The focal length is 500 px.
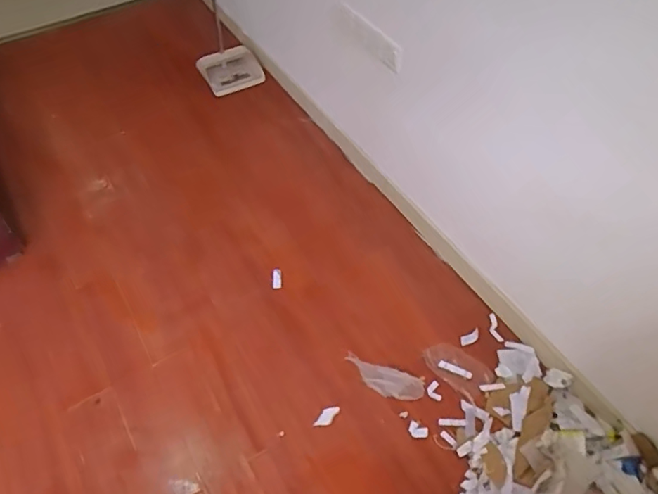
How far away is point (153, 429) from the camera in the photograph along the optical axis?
4.669 feet

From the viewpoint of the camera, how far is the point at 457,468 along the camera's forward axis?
139.0 centimetres

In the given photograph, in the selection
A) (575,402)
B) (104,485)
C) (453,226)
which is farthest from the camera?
(453,226)

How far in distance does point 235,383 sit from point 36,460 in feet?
1.895

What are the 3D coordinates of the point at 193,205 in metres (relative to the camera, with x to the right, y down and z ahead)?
(-0.526, -0.160, 1.924)

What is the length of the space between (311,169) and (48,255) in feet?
3.475

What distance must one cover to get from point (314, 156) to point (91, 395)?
1244 millimetres

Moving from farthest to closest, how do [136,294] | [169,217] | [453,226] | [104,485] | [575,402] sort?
[453,226] > [169,217] > [136,294] > [575,402] > [104,485]

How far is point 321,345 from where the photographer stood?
62.35 inches

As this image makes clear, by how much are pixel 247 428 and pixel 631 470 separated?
39.88 inches

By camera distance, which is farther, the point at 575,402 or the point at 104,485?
the point at 575,402

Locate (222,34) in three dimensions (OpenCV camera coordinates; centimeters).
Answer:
(-52.6, -104.6, 245.1)

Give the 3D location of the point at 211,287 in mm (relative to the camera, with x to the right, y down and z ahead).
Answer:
(-403, 139, 1707)

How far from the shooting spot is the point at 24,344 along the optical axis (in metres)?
1.542

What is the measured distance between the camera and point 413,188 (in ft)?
7.616

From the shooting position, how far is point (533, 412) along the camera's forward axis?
146.4 cm

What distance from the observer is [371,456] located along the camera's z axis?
1.408 meters

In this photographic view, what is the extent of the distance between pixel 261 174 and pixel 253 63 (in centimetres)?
69.8

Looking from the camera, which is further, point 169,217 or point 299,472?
point 169,217

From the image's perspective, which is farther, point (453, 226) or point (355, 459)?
point (453, 226)

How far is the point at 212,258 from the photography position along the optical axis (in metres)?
1.768

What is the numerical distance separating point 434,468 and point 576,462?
1.150ft

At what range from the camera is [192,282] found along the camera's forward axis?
1.713 meters
